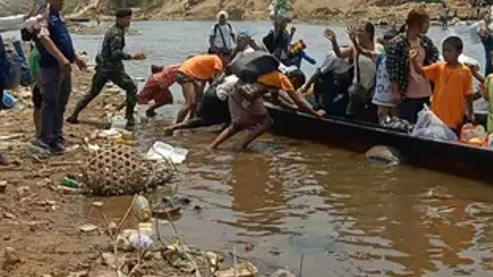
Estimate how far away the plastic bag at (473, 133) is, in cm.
776.2
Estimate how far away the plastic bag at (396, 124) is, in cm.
840.2
